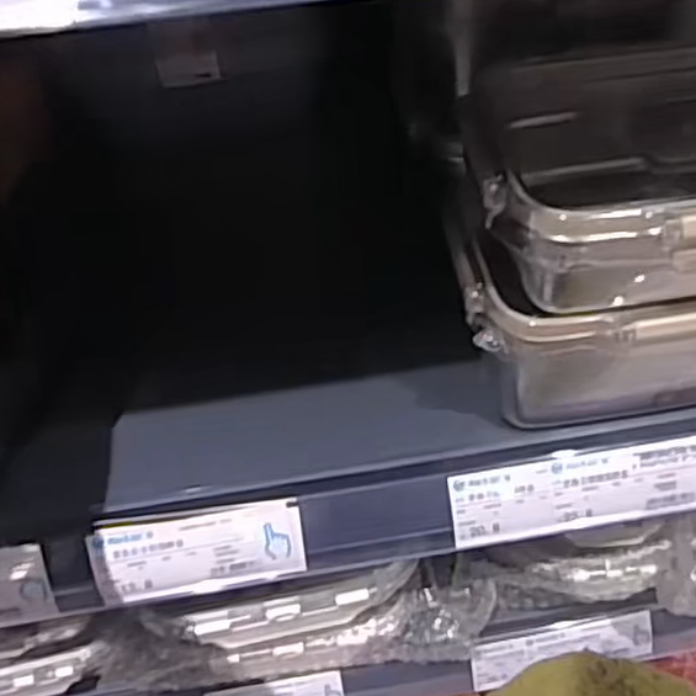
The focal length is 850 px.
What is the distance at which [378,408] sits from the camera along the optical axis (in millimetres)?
447

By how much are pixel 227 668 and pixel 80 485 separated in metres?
0.167

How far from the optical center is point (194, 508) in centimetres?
41.4

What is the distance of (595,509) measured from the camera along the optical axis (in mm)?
416

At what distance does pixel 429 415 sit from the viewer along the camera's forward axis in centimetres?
43.7

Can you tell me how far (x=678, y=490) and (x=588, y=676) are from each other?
0.105 m

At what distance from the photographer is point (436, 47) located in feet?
1.385

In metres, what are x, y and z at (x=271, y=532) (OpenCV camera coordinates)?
(-0.037, 0.090, 0.408)

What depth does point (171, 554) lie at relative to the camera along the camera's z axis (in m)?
0.406

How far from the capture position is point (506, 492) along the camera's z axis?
0.411 metres

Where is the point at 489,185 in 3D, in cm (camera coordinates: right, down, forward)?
(5.4, -6.0, 32.5)

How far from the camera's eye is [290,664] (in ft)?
1.745

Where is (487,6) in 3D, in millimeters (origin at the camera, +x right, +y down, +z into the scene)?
(64, -152, 402)

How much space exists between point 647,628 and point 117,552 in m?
0.386

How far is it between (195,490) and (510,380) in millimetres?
164

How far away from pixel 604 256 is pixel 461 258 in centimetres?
8.4

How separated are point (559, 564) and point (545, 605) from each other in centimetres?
6.0

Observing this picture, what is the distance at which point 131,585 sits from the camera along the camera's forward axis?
0.408m
